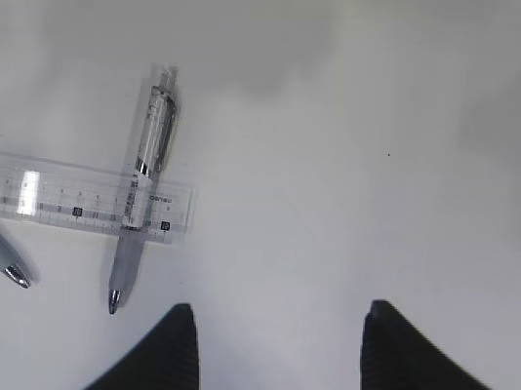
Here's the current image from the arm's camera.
> To get closer to the blue-grey pen located at (162, 107), which way should the gripper slide sideways in the camera's view, left or right?
Left.
> With x increasing rightward in the image, would sorting the list [the ruler located at (48, 192), the blue-grey pen located at (162, 107)] by ascending x leave it unchanged?
Yes.
> If this photo were printed and then turned round through a full circle, which side would the ruler located at (48, 192) be on, right or left?
Left.
